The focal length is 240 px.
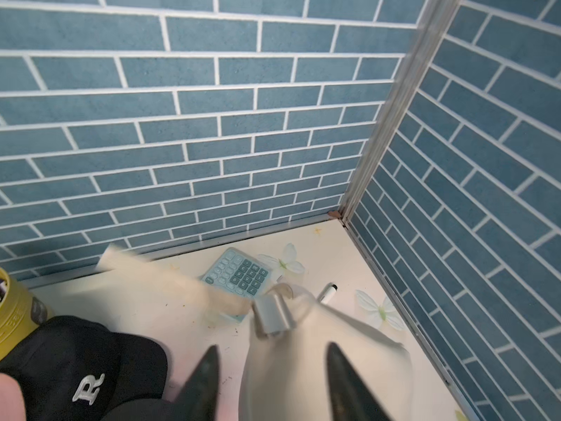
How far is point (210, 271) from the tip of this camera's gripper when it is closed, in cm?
45.7

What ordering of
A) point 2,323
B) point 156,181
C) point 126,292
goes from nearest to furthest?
point 2,323 < point 156,181 < point 126,292

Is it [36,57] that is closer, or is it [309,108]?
[36,57]

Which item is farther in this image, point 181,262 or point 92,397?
point 181,262

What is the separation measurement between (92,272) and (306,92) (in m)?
0.575

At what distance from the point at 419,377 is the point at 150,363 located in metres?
0.506

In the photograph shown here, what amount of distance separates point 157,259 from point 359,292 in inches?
19.30

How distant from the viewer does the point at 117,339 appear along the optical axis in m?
0.397

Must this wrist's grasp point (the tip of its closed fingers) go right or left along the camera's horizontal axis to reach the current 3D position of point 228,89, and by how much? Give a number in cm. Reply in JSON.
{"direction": "left", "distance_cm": 8.0}

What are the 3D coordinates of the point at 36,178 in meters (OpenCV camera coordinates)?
(-0.394, -0.048, 0.359)

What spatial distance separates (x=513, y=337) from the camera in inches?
16.18

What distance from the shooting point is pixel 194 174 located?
1.531ft

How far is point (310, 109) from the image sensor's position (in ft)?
1.517

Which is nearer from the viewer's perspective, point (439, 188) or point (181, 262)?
point (439, 188)

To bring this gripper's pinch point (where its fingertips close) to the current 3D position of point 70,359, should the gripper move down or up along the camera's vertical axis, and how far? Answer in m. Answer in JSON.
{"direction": "down", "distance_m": 0.144}

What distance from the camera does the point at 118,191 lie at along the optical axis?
1.406 feet

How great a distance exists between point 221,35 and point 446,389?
2.281 feet

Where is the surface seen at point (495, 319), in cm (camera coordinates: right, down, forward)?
(37.7, 17.9, 43.2)

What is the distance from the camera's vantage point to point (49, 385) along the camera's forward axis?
0.294 meters

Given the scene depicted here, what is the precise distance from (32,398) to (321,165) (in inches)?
24.05

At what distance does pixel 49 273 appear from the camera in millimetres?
484

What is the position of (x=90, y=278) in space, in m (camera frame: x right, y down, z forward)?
(-0.411, 0.137, 0.482)

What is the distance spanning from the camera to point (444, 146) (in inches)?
18.94

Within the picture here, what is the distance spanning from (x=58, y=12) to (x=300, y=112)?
354mm

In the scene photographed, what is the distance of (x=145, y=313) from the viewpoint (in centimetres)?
45.7

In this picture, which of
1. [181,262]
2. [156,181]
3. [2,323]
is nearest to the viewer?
[2,323]

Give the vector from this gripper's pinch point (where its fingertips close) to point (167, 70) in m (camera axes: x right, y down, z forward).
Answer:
(-0.158, -0.241, 0.245)
